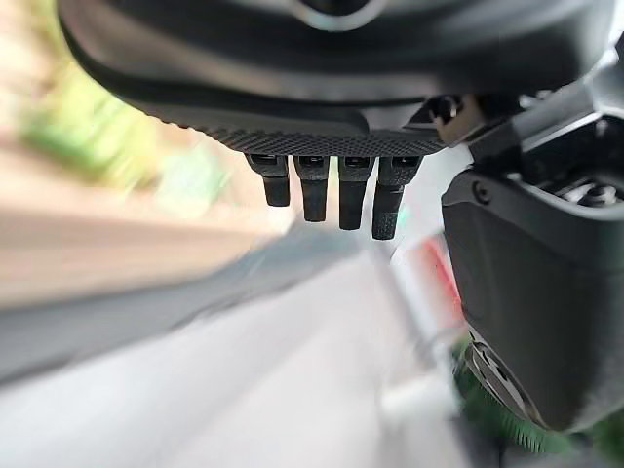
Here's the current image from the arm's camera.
Prompt: What's the camera depth reading for point 352,132?
A. 17.2 cm
B. 6.6 cm
C. 10.6 cm
D. 4.0 cm
Response: B.

Prompt: Estimate how far from the lens point 123,165 is.
A. 13.2 cm
B. 2.7 cm
C. 6.0 cm
D. 29.1 cm
Response: D.

Prompt: Now determine: point 315,58 or point 33,151, which is farther from the camera?
A. point 315,58
B. point 33,151
Response: B.

Prompt: closer one? point 578,390 / point 298,166
A. point 578,390
B. point 298,166
Response: A.

Prompt: Could you tell me how far apart point 371,95 and point 123,165 really are?
A. 16.6 cm
B. 32.0 cm
Response: B.

Prompt: Depth reading at point 371,95?
A. 2.6 cm
B. 5.3 cm
C. 10.9 cm
Response: B.

